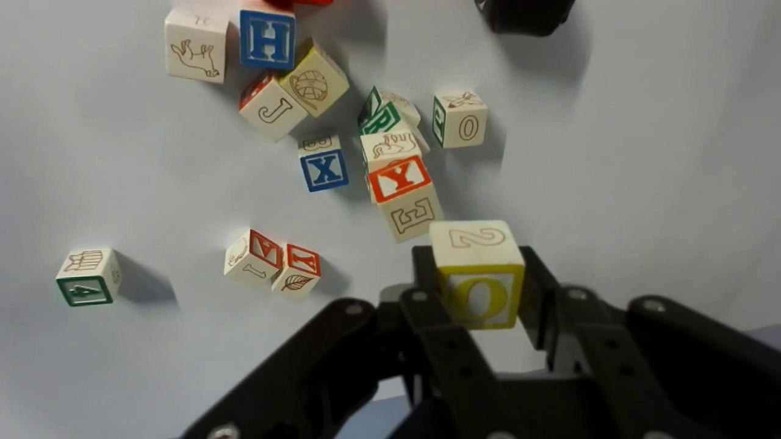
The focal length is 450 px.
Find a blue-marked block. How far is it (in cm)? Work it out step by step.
Pixel: (266, 28)
Edges: (240, 39), (294, 39)
Apparent size = 294 − 240 = 54 px
Real size ≈ 2.9 cm
Depth = focal length × real size ÷ apparent size = 450 × 2.9 ÷ 54 = 24.2 cm
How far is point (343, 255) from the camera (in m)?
0.396
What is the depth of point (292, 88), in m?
0.268
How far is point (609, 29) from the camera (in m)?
0.314
